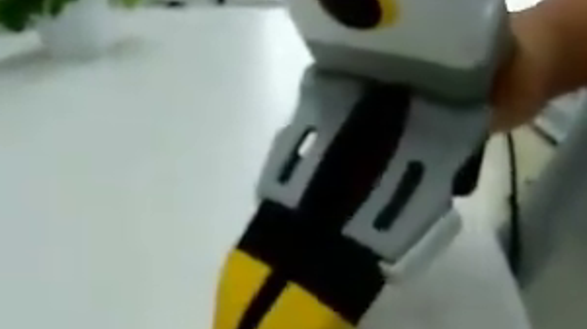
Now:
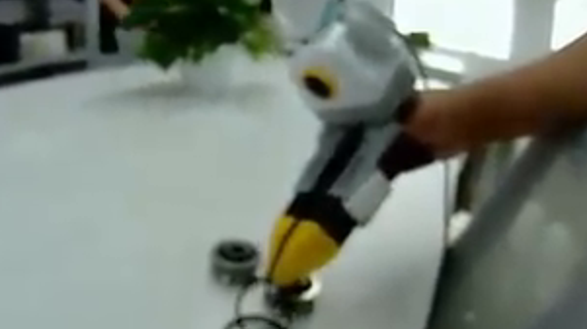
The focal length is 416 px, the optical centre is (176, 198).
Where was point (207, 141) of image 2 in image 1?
[79, 117]
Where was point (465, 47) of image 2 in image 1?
out of view
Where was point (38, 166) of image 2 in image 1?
out of view
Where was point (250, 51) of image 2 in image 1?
out of view
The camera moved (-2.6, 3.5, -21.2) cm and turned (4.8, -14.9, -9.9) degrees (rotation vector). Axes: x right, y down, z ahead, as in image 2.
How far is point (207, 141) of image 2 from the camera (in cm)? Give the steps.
In image 1: (79, 117)
Lens distortion: small
With the camera's turn undone = (79, 117) rotated by (-4.8, 14.9, 9.9) degrees = (201, 148)
Disparity in y = 148 − 141 = 7 px, too small to triangulate
Depth by eye ≈ 65.1 cm
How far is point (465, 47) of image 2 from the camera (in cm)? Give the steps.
In image 1: out of view, so can't triangulate
Depth by eye ≈ 381.1 cm
